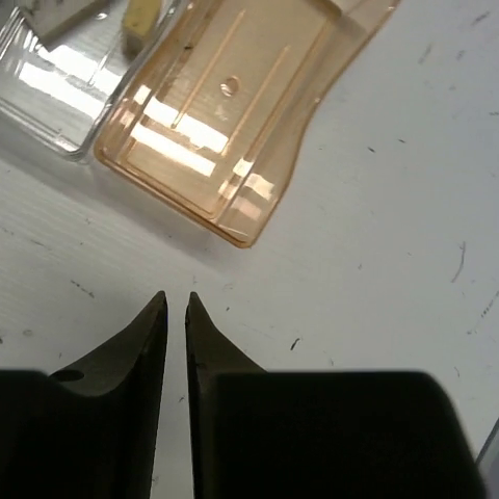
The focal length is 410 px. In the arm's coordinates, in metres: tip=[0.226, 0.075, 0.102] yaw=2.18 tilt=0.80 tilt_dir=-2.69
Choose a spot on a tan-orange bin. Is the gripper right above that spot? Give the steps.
Tan-orange bin: at (225, 114)
Where the gripper would land: (157, 268)
Gap right in the picture ≈ 0.039 m
Gap up in the picture ≈ 0.089 m
Picture right, in the arm's axes = (cos(yaw), sin(yaw)) = (cos(2.18), sin(2.18)) = (-0.572, 0.820)
Picture up, in the arm's axes = (-sin(yaw), cos(yaw)) = (-0.820, -0.572)
Move = gap right × picture right + gap up × picture up = 0.039 × (-0.572, 0.820) + 0.089 × (-0.820, -0.572) = (-0.095, -0.019) m
Target = tip + move = (0.226, 0.075) + (-0.095, -0.019) = (0.131, 0.056) m
Length of the move = √((-0.095)² + (-0.019)²) = 0.097 m
Lined up (within 0.02 m)? 0.097 ≥ 0.02, so no
